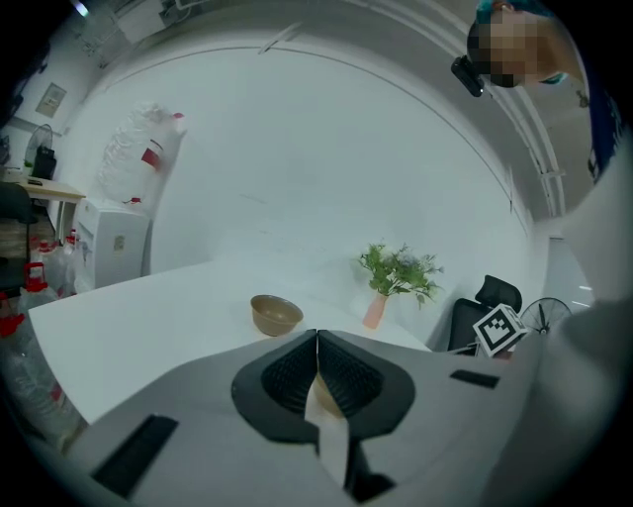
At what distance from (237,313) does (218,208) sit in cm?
47.5

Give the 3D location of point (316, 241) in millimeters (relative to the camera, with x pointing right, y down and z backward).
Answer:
(7, -55, -606)

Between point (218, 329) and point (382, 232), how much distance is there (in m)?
0.669

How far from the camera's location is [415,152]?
0.627 metres

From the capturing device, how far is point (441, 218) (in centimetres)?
66.4

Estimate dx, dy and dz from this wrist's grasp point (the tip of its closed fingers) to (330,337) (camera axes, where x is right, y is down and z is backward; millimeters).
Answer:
(3, 4, 14)

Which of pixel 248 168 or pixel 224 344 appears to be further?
pixel 248 168

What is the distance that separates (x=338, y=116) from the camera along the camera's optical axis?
575 millimetres

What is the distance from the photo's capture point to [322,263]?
0.615 meters

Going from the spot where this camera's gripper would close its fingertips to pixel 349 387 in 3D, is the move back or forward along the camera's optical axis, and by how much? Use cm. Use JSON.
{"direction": "back", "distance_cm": 4.1}

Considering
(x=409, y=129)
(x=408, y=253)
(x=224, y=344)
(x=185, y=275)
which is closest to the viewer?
(x=224, y=344)

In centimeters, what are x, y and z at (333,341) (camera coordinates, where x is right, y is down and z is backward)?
(1.2, 5.8, -9.2)

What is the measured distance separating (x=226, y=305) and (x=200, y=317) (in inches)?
3.31

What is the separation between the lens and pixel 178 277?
324 millimetres

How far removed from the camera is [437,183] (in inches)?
25.62

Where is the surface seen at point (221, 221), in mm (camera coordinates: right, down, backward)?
(-397, -140, -561)

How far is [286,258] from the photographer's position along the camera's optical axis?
599mm

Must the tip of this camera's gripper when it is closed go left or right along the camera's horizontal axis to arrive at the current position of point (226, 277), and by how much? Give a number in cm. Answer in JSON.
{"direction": "left", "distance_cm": 31.8}

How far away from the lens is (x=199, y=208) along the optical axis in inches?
21.46

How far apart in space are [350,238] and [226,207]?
54.3 centimetres

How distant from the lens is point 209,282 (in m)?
0.388

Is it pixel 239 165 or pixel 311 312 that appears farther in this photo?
pixel 239 165

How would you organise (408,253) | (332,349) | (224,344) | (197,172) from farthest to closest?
(197,172)
(408,253)
(224,344)
(332,349)

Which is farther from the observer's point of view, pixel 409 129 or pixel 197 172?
pixel 409 129

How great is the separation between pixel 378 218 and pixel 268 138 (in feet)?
2.007

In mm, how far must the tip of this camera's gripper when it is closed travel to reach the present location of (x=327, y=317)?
398

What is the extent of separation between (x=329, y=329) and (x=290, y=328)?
6.52 inches
